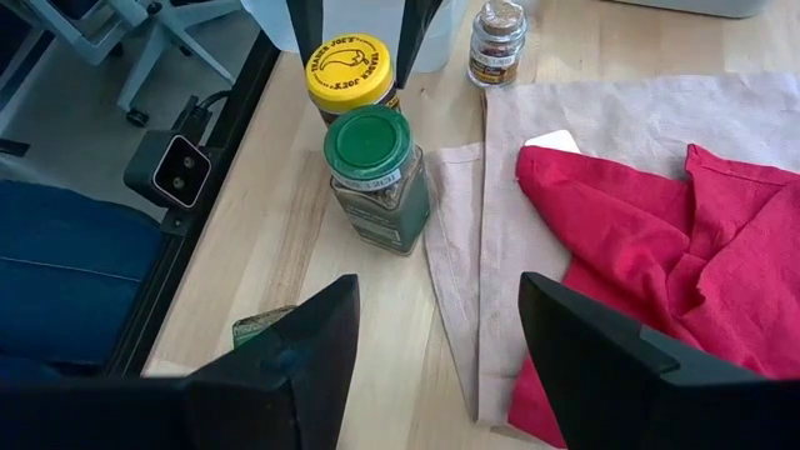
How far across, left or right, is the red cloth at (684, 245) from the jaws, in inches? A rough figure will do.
Right 6 inches.
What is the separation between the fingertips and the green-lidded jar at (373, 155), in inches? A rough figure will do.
4 inches.
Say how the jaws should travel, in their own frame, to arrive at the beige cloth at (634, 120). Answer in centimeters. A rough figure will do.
Right 17 centimeters; up 2 centimeters; forward 22 centimeters.
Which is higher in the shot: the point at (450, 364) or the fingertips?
The fingertips.
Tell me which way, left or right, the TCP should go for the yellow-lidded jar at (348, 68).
Left.
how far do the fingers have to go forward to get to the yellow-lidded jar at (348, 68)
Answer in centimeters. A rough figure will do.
14 centimeters.
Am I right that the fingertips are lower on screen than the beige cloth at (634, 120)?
Yes.
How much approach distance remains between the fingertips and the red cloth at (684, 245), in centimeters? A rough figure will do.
13 centimeters.
